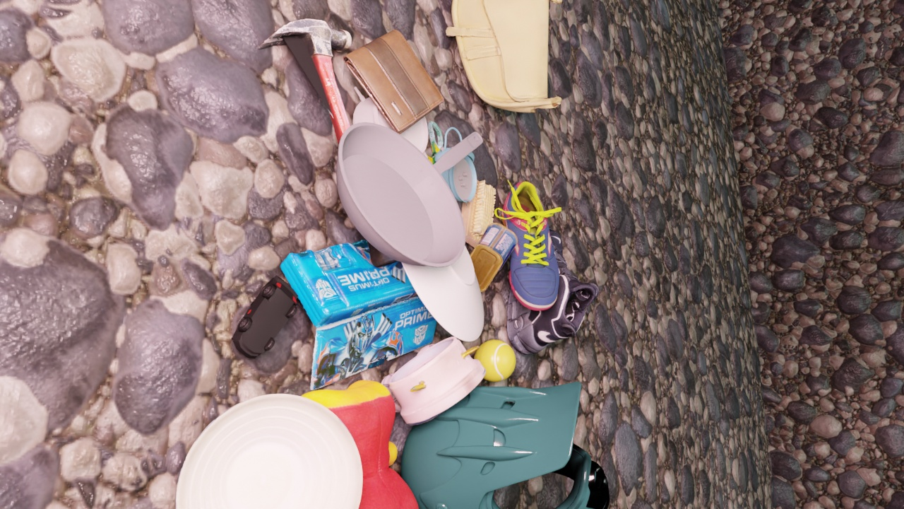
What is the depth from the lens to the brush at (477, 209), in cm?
106.6
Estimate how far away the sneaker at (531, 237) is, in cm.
106.8
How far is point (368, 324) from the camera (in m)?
0.80
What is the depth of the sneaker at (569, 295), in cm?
112.9
